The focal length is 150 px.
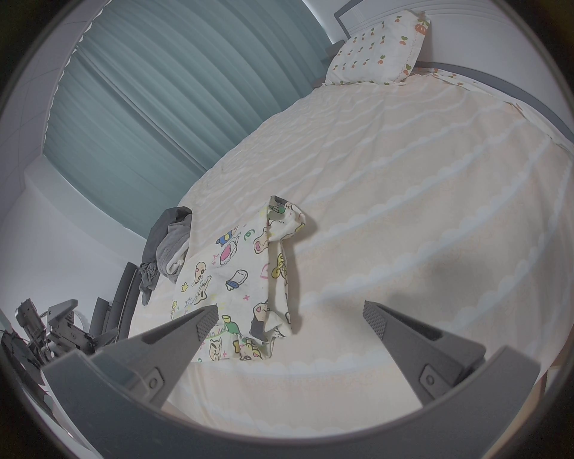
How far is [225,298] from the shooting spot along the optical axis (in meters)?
0.190

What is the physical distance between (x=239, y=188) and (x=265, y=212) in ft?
1.020

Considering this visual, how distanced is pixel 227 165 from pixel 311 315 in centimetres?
92.4

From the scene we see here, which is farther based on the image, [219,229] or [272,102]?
[272,102]

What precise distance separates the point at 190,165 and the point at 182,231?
1.238m

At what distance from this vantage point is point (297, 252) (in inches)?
8.74

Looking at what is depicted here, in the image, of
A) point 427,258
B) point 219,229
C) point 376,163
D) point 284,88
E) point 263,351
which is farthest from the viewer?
point 284,88

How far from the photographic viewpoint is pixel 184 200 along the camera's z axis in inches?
45.78

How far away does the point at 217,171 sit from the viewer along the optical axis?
3.061 feet

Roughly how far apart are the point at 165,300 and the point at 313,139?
2.288 feet

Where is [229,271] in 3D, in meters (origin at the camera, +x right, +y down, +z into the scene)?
(-0.085, 0.061, 0.218)

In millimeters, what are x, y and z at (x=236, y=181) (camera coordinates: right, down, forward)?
(-189, -183, 555)

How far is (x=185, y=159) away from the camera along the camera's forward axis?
4.283 ft

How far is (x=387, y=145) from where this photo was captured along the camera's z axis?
22.2 cm

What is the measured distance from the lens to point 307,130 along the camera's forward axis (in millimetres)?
458

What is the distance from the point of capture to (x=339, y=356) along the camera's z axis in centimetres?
12.1

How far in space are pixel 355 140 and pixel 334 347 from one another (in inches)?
13.91

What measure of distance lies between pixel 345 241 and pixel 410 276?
0.281ft

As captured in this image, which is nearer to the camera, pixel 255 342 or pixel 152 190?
pixel 255 342

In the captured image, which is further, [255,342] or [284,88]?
[284,88]

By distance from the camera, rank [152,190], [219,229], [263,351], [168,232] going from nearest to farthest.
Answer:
[263,351]
[219,229]
[168,232]
[152,190]

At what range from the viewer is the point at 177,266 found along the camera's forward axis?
0.438 m

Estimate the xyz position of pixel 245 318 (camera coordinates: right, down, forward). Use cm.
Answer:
(-4.8, 10.4, 16.3)
